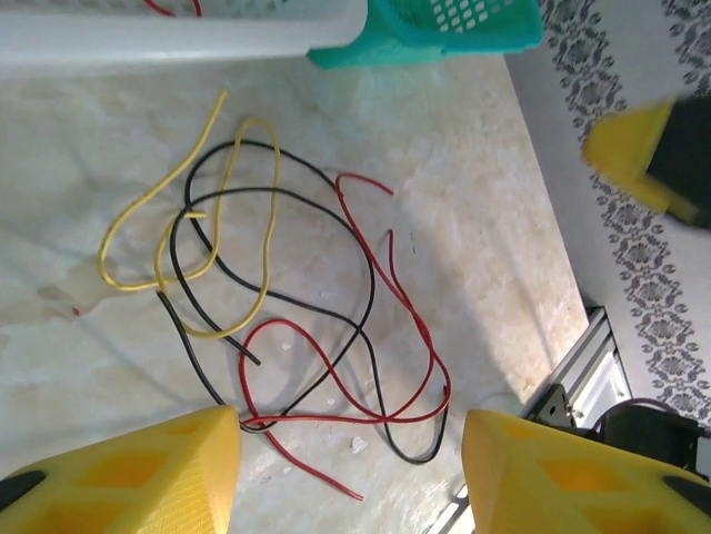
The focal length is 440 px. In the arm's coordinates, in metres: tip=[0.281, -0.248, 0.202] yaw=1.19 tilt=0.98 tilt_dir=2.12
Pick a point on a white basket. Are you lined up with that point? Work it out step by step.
White basket: at (167, 33)
Where the gripper would land if lowered vertically: (114, 405)
Offset right in the image ~ -0.029 m, after correcting for the viewing angle (in raw pixels, the point is right of the landing spot)
Offset up in the image ~ 0.142 m
Image right, in the arm's axes = (cos(yaw), sin(yaw)) = (cos(1.19), sin(1.19)) = (0.372, 0.928)
Image up, in the arm's axes = (-sin(yaw), cos(yaw)) = (-0.928, 0.372)
Move = offset right * image right + offset up * image up = -0.029 * (0.372, 0.928) + 0.142 * (-0.928, 0.372) = (-0.143, 0.026) m
Target = tip + move = (0.281, -0.248) + (-0.143, 0.026) = (0.138, -0.222) m
Distance to move = sqrt((-0.143)**2 + 0.026**2) = 0.145 m
Lined up (within 0.02 m)? 0.145 >= 0.02, so no
